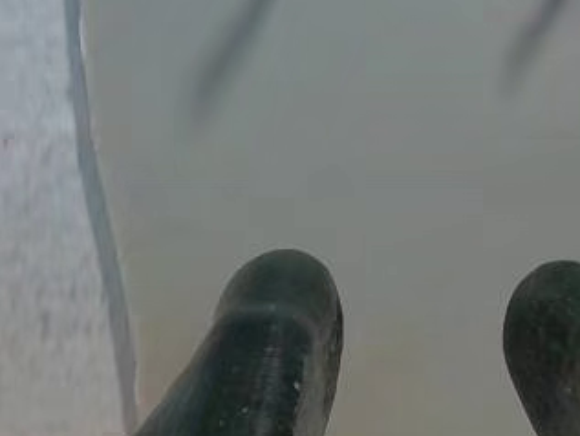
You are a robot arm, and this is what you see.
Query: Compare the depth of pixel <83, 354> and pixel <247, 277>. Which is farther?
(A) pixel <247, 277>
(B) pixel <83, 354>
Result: (B) pixel <83, 354>
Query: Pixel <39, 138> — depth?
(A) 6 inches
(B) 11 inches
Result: (A) 6 inches
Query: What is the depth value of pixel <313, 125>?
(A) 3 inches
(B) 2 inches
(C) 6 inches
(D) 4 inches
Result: (C) 6 inches
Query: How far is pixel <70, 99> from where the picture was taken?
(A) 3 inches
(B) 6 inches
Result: (B) 6 inches
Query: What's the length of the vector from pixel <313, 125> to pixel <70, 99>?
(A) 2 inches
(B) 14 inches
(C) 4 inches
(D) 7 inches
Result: (A) 2 inches
